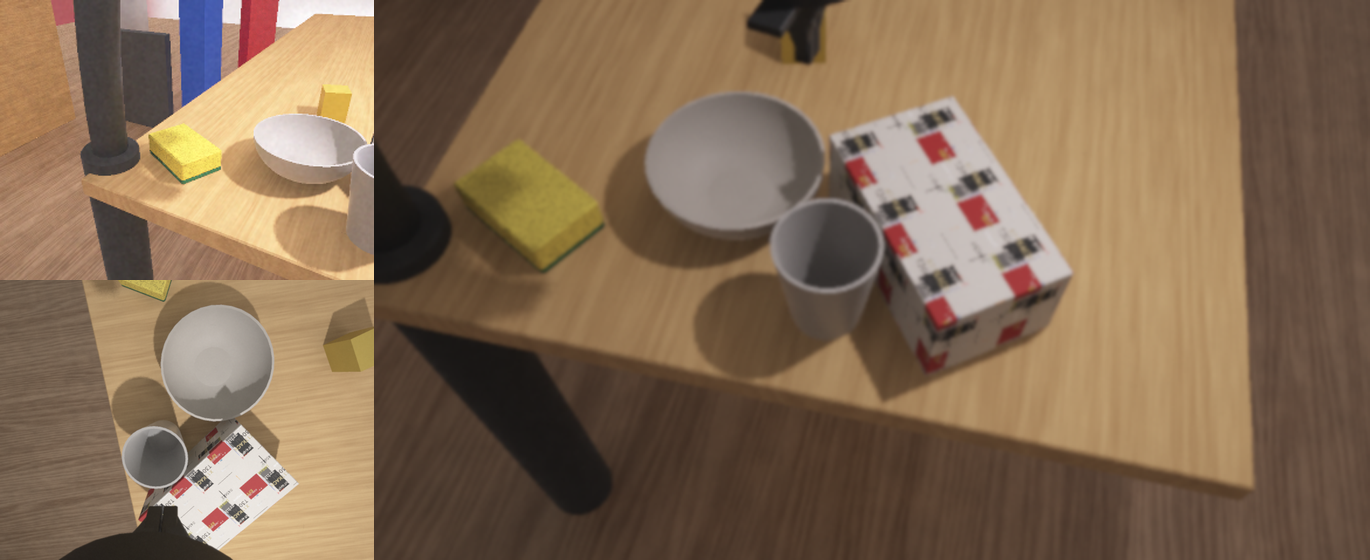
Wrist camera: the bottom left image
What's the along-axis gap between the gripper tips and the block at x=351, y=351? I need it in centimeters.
17.6 cm
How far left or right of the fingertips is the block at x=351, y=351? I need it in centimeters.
right 23.1 cm
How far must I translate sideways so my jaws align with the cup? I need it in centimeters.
left 3.0 cm
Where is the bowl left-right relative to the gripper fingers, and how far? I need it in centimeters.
right 6.7 cm
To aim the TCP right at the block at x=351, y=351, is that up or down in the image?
up
